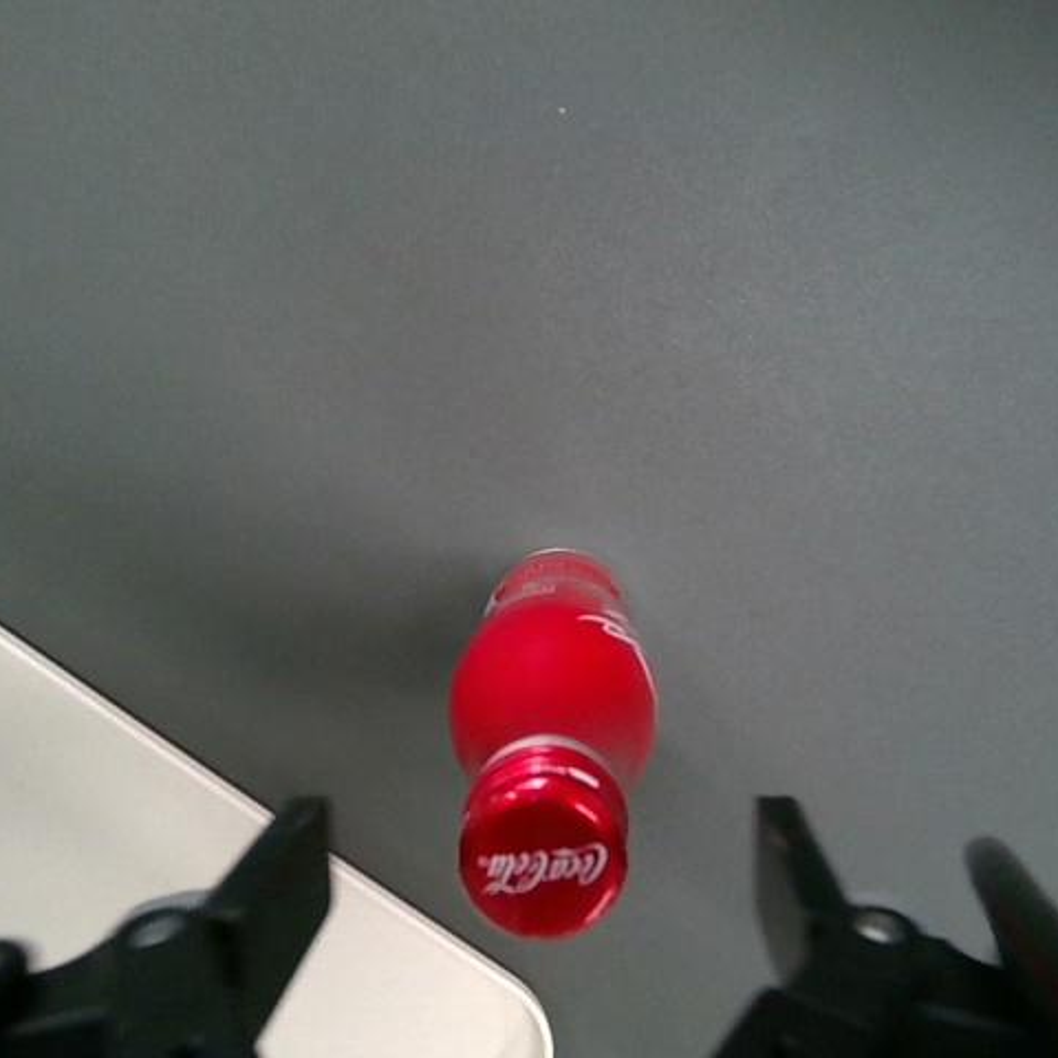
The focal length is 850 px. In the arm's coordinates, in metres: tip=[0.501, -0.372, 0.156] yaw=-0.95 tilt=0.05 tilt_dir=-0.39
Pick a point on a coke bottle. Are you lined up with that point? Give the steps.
Coke bottle: pixel (552, 699)
Going straight down, the gripper lands at: (532, 821)
Error right in the image ≈ 0.005 m
Error up in the image ≈ 0.020 m
Image right, in the arm's axes = (cos(yaw), sin(yaw)) = (cos(-0.95), sin(-0.95)) = (0.582, -0.813)
Image up, in the arm's axes = (-sin(yaw), cos(yaw)) = (0.813, 0.582)
Move = error right × image right + error up × image up = 0.005 × (0.582, -0.813) + 0.020 × (0.813, 0.582) = (0.019, 0.008) m
Target = tip + move = (0.501, -0.372) + (0.019, 0.008) = (0.520, -0.364) m
Length of the move = √(0.019² + 0.008²) = 0.021 m
Lined up (within 0.02 m)? 0.021 ≥ 0.02, so no
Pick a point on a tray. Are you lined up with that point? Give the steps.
Tray: pixel (71, 814)
Going straight down, the gripper lands at: (532, 821)
Error right in the image ≈ -0.171 m
Error up in the image ≈ -0.059 m
Image right, in the arm's axes = (cos(yaw), sin(yaw)) = (cos(-0.95), sin(-0.95)) = (0.582, -0.813)
Image up, in the arm's axes = (-sin(yaw), cos(yaw)) = (0.813, 0.582)
Move = error right × image right + error up × image up = -0.171 × (0.582, -0.813) + (-0.059) × (0.813, 0.582) = (-0.147, 0.105) m
Target = tip + move = (0.501, -0.372) + (-0.147, 0.105) = (0.354, -0.267) m
Length of the move = √((-0.147)² + 0.105²) = 0.181 m
Lined up (within 0.02 m)? 0.181 ≥ 0.02, so no
